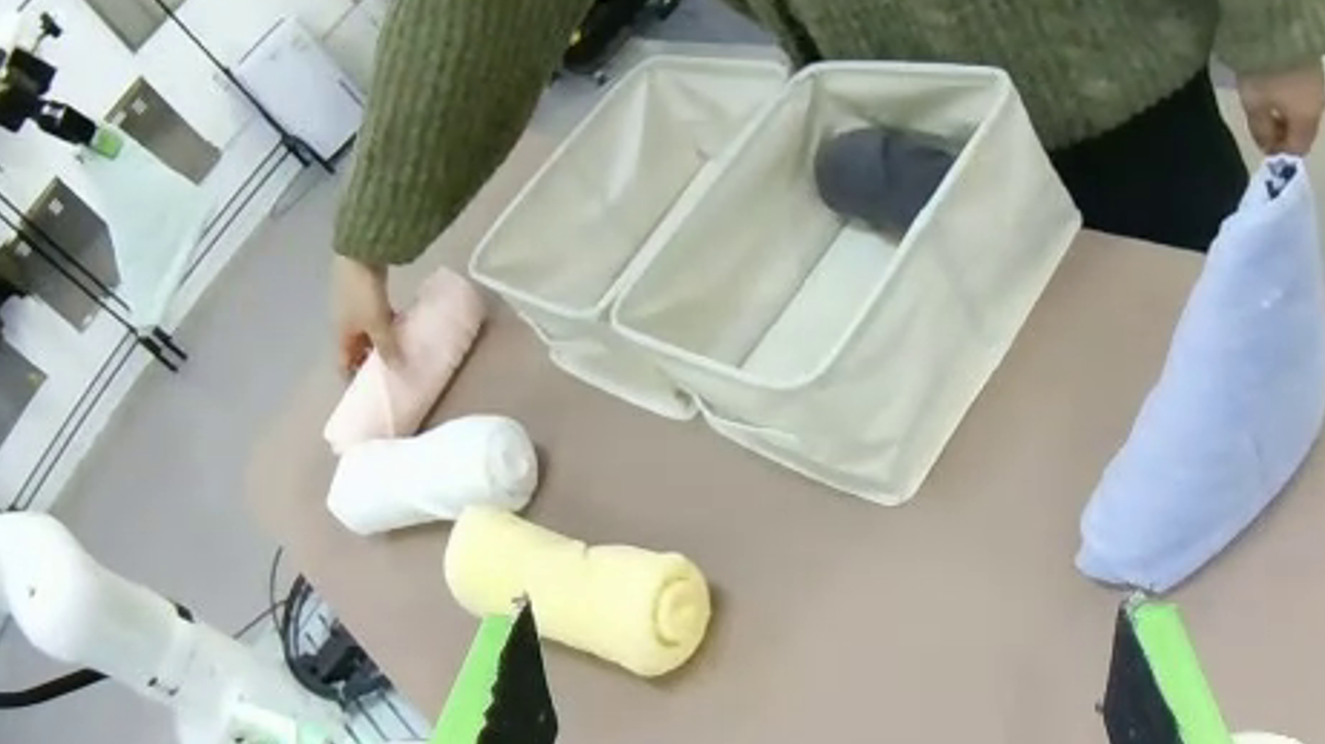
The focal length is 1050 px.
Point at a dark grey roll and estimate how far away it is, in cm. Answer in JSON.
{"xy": [889, 165], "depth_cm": 80.4}
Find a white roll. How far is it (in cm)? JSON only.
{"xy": [435, 475], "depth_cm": 85.1}
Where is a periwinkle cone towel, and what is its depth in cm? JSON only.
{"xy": [1214, 394], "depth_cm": 52.7}
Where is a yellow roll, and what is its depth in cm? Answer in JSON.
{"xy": [579, 593], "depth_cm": 69.7}
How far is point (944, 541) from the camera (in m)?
0.674
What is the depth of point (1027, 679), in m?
0.589
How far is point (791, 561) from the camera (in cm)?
72.2
